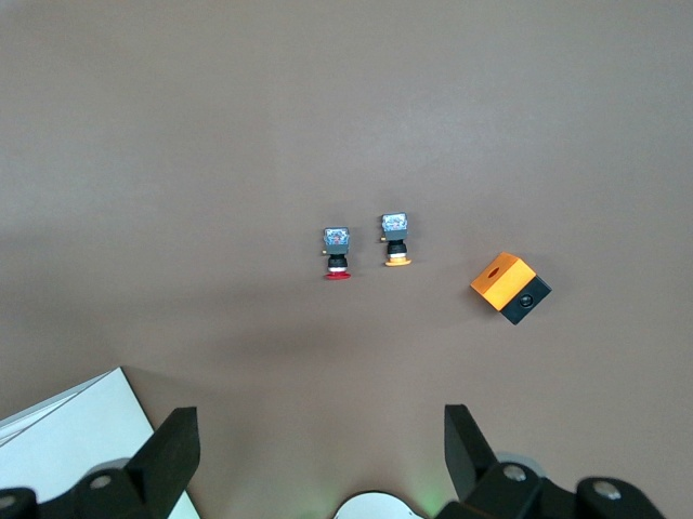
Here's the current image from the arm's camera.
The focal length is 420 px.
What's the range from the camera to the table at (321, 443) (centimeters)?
It's about 70.0 centimeters away.
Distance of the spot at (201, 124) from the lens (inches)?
24.9 inches, roughly.
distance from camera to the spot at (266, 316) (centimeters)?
I'd estimate 67.1 centimeters.
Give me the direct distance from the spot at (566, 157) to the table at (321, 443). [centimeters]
They're about 59.6 centimeters apart.
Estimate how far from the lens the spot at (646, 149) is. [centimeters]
The depth is 60.7 centimeters.
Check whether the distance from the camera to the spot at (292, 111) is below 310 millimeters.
nope
